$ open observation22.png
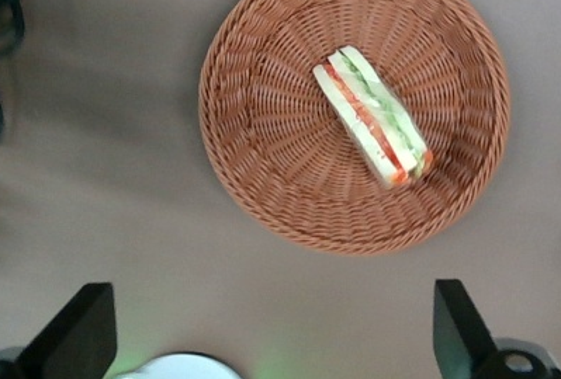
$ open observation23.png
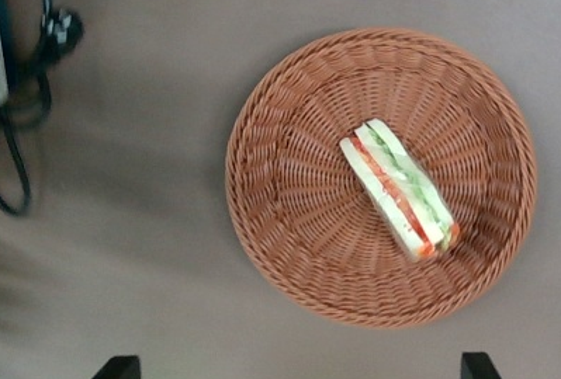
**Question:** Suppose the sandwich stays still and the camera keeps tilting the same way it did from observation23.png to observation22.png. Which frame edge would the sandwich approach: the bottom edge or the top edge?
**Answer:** the top edge

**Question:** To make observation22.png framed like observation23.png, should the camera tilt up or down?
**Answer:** up

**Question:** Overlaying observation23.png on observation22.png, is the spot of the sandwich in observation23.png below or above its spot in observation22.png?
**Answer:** below

